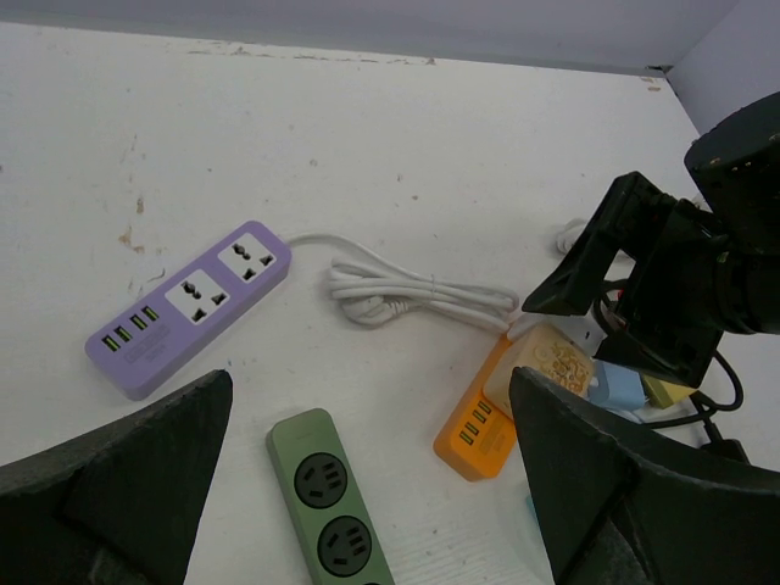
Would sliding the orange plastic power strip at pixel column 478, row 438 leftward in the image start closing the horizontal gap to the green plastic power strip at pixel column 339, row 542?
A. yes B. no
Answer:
A
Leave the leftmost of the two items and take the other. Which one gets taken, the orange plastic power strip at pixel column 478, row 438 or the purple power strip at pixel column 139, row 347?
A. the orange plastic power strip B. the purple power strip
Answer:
A
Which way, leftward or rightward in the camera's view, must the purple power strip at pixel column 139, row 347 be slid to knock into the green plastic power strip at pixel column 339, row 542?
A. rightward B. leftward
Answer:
A
